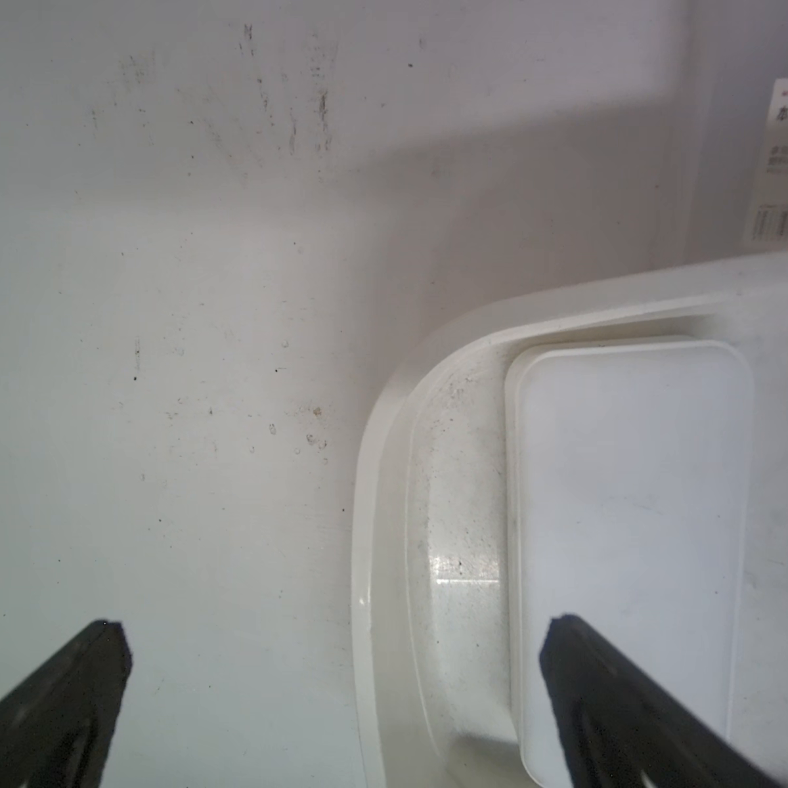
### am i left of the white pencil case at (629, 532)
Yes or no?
yes

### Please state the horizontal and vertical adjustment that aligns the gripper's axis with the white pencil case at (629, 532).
5.0 in right / 2.1 in down

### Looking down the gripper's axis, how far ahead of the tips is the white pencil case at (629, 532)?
about 3.3 in

